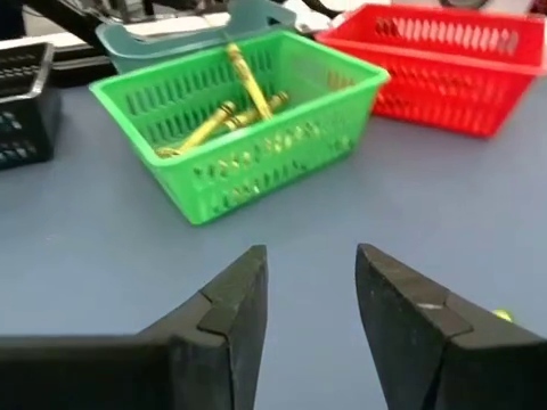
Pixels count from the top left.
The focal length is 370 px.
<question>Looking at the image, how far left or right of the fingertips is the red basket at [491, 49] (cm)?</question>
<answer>Right 16.9 cm</answer>
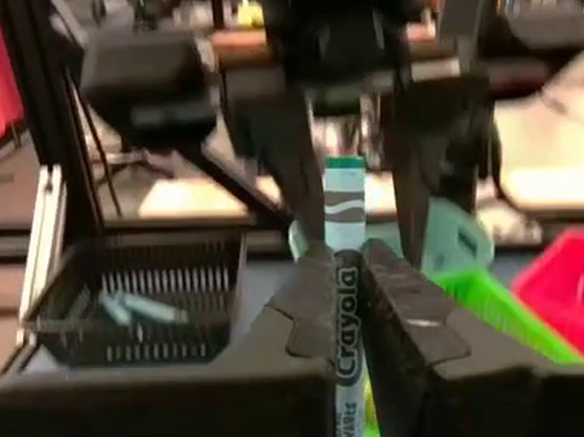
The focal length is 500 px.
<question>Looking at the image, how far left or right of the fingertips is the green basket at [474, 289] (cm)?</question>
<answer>Right 11.8 cm</answer>
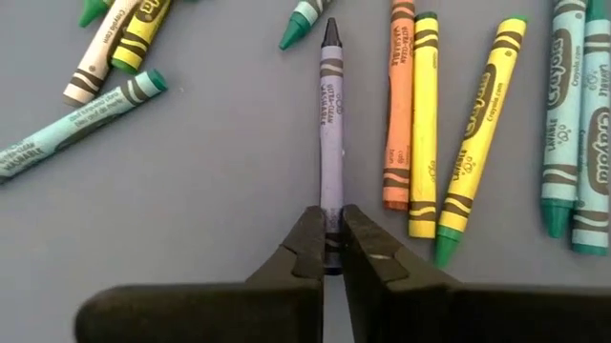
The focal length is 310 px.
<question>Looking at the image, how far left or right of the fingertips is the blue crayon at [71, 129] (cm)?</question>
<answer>Left 9.8 cm</answer>
